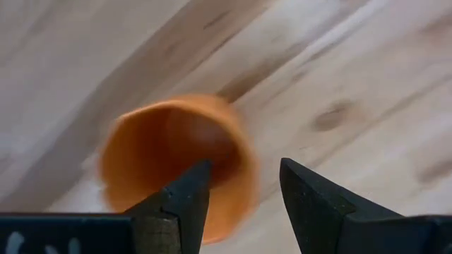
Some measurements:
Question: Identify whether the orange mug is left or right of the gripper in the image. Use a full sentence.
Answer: In the photo, the orange mug is found to the left of the gripper.

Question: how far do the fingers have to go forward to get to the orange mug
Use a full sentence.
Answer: The orange mug lies ahead of the gripper tips, along the gripper axis, by 10.3 cm.

